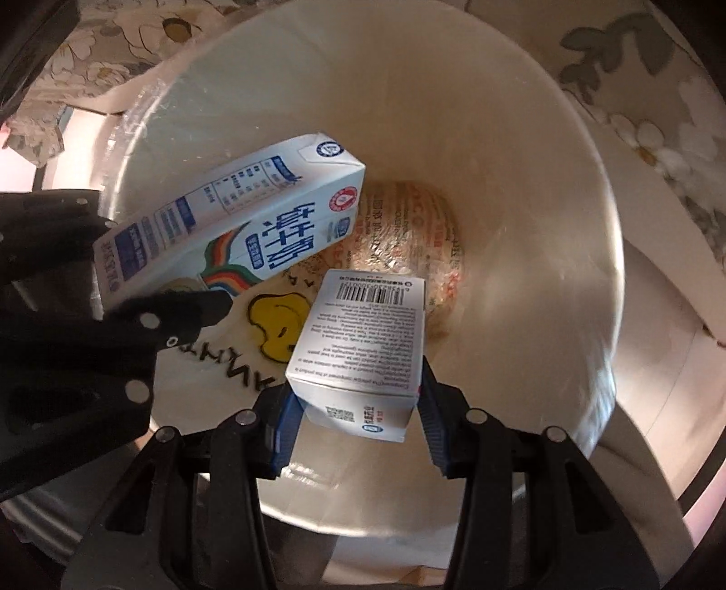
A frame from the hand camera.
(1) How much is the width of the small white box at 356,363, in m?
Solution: 0.042 meters
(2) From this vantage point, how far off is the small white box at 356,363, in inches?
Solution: 3.4 inches
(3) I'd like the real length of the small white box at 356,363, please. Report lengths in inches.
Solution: 2.6 inches
